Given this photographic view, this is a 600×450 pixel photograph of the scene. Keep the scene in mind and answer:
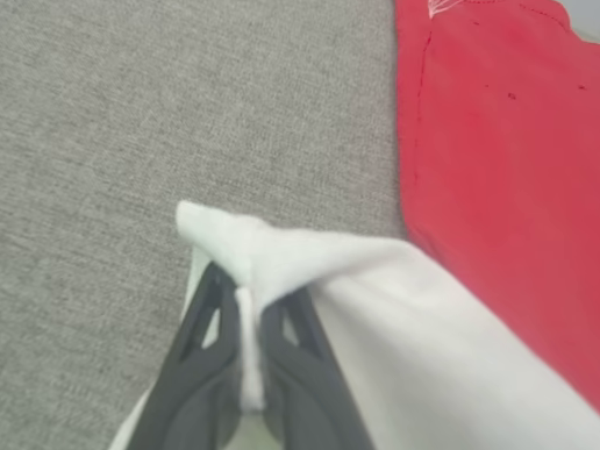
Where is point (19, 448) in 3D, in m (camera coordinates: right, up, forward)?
(-0.055, -0.044, 0.108)

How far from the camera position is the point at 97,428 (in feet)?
0.376

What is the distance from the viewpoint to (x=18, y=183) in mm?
143

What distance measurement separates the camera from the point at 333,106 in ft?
0.676

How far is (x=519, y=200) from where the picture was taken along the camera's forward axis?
7.61 inches

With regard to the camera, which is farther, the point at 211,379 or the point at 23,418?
the point at 23,418

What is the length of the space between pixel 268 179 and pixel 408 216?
0.045m

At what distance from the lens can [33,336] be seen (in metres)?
0.121

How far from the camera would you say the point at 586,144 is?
0.769ft

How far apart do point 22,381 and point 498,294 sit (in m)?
0.124

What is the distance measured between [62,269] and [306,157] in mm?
84

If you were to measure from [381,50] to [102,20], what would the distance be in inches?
4.51

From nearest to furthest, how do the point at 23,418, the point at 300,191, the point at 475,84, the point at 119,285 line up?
1. the point at 23,418
2. the point at 119,285
3. the point at 300,191
4. the point at 475,84

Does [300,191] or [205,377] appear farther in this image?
[300,191]

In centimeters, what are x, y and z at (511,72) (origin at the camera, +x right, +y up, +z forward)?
(9.5, 6.8, 25.9)

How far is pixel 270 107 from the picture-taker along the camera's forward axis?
0.640ft

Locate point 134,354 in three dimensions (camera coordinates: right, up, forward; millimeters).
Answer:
(-37, -29, 126)

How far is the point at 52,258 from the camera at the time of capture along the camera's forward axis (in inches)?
5.27

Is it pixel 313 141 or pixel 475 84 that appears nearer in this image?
pixel 313 141

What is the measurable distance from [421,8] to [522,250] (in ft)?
0.475

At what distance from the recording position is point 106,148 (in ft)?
0.525

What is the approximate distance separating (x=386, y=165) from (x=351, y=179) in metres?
0.017

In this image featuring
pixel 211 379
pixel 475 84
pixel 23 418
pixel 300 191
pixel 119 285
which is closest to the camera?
pixel 211 379
